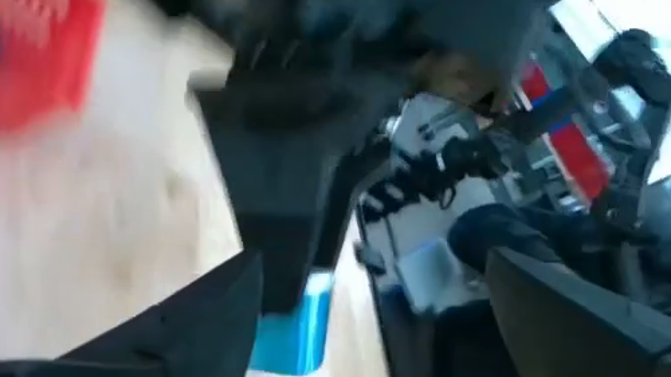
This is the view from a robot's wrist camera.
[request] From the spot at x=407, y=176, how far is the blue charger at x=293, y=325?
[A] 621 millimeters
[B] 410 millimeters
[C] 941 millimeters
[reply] A
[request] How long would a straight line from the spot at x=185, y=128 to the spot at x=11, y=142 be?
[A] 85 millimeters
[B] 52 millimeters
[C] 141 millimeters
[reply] C
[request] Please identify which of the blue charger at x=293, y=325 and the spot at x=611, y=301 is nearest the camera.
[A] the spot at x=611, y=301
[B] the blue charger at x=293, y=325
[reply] A
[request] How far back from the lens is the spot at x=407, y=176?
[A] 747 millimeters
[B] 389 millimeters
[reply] A
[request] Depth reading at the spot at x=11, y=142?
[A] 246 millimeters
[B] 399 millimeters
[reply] A
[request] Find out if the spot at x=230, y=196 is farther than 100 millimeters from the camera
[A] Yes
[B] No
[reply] A
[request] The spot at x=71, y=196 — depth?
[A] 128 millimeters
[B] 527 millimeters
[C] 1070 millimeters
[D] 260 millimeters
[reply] D
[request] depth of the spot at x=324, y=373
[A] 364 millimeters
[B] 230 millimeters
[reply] A
